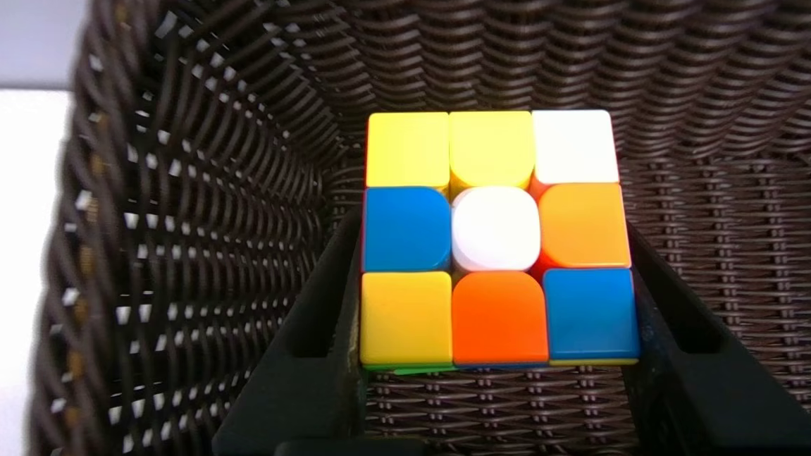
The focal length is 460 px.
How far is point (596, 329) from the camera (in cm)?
9.3
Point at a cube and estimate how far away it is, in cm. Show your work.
Location: (495, 238)
Edges: (452, 228), (540, 228)
Span in pixels = 540 − 452 = 88 px
Actual span ≈ 1.9 cm
Depth = focal length × actual span ÷ span in pixels = 460 × 1.9 ÷ 88 = 9.9 cm
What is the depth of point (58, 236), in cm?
10.0
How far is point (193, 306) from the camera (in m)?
0.13
